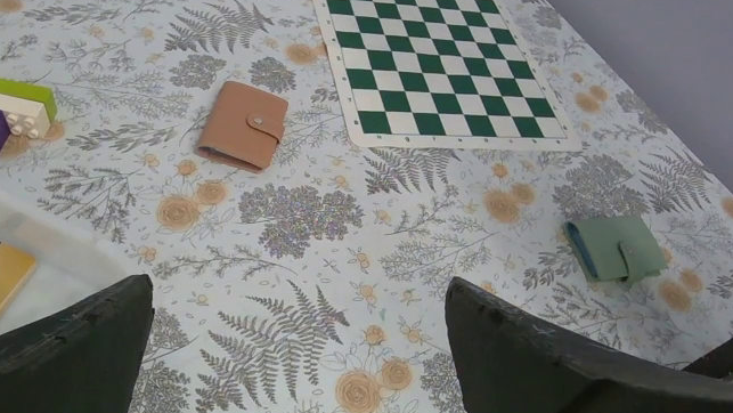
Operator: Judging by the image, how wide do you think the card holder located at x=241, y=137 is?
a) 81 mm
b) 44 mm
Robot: a
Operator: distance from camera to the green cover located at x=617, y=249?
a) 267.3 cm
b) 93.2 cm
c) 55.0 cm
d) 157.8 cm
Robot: c
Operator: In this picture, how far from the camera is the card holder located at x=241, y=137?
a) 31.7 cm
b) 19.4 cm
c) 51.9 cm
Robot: c
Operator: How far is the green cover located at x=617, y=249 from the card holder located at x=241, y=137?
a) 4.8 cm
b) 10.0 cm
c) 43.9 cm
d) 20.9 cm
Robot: c
